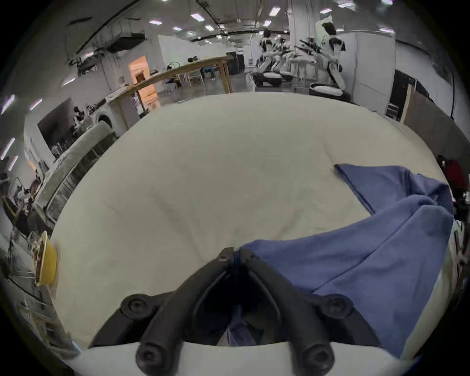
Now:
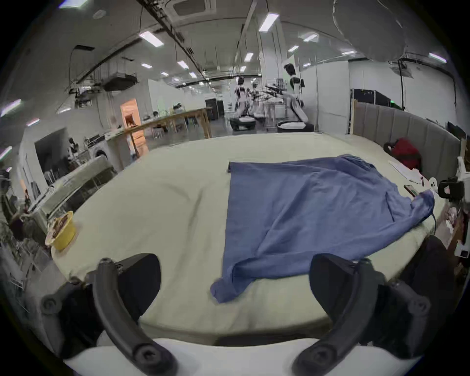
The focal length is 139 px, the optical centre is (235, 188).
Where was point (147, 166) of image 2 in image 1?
[141, 138]
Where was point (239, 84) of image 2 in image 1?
[265, 36]
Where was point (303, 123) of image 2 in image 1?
[340, 90]
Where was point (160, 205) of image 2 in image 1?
[143, 255]
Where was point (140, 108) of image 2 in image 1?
[151, 64]
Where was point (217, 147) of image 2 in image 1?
[245, 110]
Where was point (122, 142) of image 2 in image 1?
[125, 102]
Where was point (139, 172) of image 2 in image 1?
[129, 150]
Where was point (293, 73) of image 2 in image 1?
[333, 33]
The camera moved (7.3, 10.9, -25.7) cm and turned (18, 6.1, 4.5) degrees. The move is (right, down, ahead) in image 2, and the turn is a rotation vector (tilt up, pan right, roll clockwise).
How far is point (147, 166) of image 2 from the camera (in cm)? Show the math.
Match in image 1: (141, 138)
Lens distortion: too large to triangulate
Estimated depth ~ 73.0 cm
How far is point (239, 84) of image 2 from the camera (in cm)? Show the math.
Match in image 1: (265, 36)
Lens distortion: too large to triangulate
Estimated depth ~ 309.0 cm
